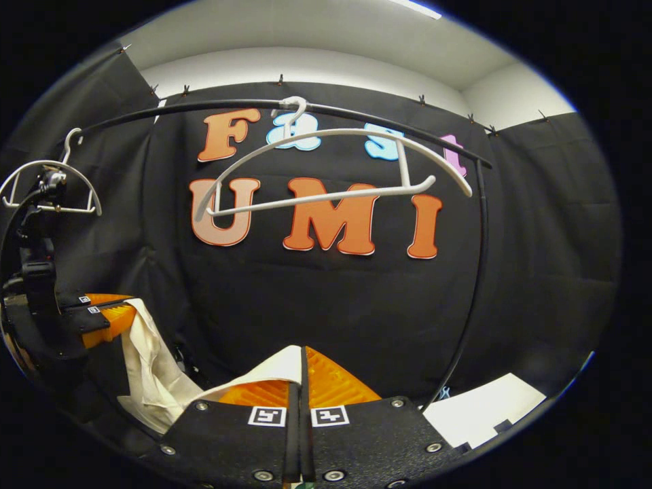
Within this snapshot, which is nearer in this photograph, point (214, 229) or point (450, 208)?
point (214, 229)

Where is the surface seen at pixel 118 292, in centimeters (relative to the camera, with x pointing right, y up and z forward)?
(-93.6, -24.8, 62.2)

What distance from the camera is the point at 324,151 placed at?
0.922 meters

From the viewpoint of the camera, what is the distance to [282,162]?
892 millimetres

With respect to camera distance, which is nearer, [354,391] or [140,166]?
[354,391]

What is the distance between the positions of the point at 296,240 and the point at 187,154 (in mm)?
679

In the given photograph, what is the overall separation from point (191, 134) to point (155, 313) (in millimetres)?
981

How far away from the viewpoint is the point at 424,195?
967 millimetres

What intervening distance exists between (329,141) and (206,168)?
0.588 metres

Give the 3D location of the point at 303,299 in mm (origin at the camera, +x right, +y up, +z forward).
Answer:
(-92, -263, 886)

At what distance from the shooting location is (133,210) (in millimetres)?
651

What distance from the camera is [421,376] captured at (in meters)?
0.913

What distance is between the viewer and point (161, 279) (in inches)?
28.93

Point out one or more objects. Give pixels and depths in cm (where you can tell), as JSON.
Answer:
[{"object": "black rail", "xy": [240, 104], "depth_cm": 26.2}, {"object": "black upright pole", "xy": [484, 222]}, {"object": "bare white hanger", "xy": [329, 170]}]

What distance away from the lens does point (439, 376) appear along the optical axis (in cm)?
92.0

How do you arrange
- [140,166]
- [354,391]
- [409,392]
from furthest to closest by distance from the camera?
[409,392] > [140,166] > [354,391]

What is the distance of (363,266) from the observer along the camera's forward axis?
0.916 meters

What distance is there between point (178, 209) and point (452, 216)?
130.7cm
